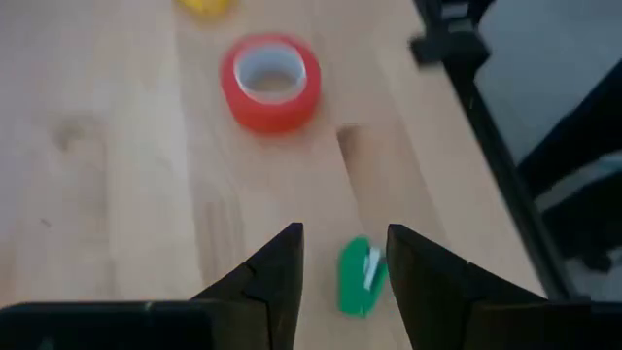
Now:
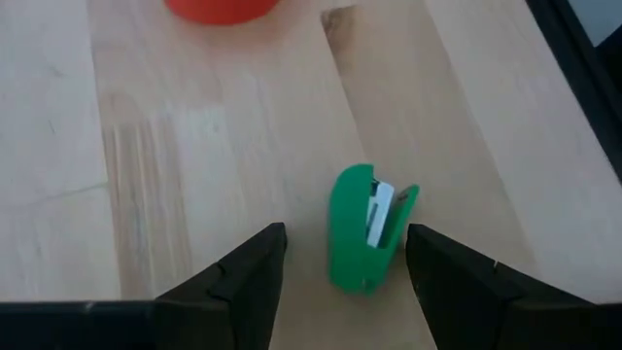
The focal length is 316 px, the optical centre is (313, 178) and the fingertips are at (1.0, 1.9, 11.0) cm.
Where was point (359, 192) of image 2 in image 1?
[358, 252]
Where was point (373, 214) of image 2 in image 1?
[367, 267]
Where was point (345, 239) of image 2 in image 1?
[349, 282]
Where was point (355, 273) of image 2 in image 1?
[355, 303]
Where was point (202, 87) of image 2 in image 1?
[257, 177]
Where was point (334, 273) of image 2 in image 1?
[342, 304]
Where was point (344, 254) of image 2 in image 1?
[348, 292]
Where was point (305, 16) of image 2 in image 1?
[326, 131]
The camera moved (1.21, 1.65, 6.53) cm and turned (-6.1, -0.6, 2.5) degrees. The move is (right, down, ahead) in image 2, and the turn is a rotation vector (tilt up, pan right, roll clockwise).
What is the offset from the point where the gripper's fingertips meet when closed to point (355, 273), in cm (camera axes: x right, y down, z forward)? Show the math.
Match in image 1: (355, 303)
Lens distortion: small
Without the rotation = (355, 303) rotated by (6.1, 0.6, -2.5) degrees = (361, 264)
Shift in y = 264 − 273 = -9 px, too small to triangulate
Estimated depth ≈ 9.4 cm
Right of the camera = (x − centre x) × depth ÷ focal length = (355 − 313) × 9.4 ÷ 316 = 1.2 cm
Down from the camera = (y − centre y) × depth ÷ focal length = (273 − 178) × 9.4 ÷ 316 = 2.8 cm
Offset = (right, down, depth) − fingertips = (1.2, 2.8, 9.4) − (1.0, 1.9, 11.0) = (0.2, 0.9, -1.6) cm
Between the fingers? yes
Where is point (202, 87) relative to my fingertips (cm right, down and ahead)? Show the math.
Match in image 1: (257, 177)
Lens distortion: small
Without the rotation = (257, 177) rotated by (6.1, 0.6, -2.5) degrees = (259, 146)
Shift in y = 146 − 87 = 59 px
Pixels from centre = 146 − 178 = -32 px
Depth = (focal length × move down − pixels from centre × move ahead) ÷ shift = (316 × 1.65 − (-32) × 6.53) ÷ 59 = (521.4 − (-208.96)) ÷ 59 = 730.36 ÷ 59 = 12.4 cm
Right of the camera = (x − centre x) × depth ÷ focal length = (202 − 313) × 12.4 ÷ 316 = -4.4 cm
Down from the camera = (y − centre y) × depth ÷ focal length = (87 − 178) × 12.4 ÷ 316 = -3.6 cm
Offset = (right, down, depth) − fingertips = (-4.4, -3.6, 12.4) − (1.0, 1.9, 11.0) = (-5.4, -5.5, 1.4) cm
Between the fingers? no
